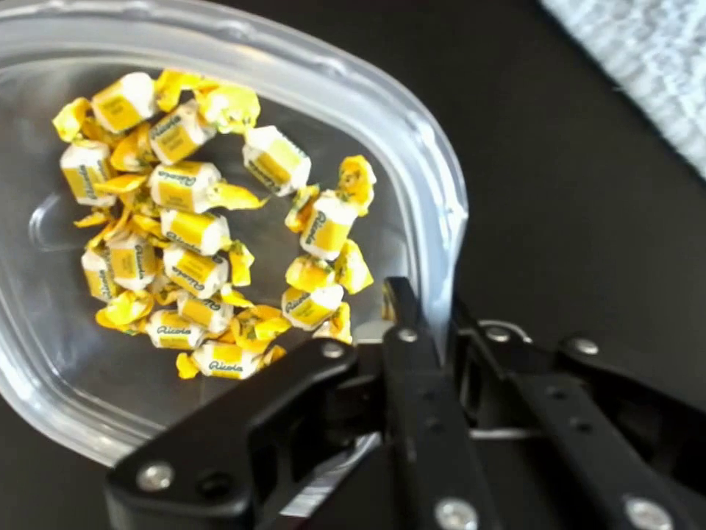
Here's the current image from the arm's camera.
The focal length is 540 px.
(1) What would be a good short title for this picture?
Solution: Gripper reaching into a candy container
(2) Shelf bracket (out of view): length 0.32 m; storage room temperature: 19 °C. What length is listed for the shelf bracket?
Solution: 0.32 m
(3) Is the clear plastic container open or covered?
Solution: It is open, with no lid on top.
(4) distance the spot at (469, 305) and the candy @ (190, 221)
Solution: About 12.4 cm.
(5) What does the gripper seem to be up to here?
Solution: It seems to be picking up or placing something at the clear plastic container.
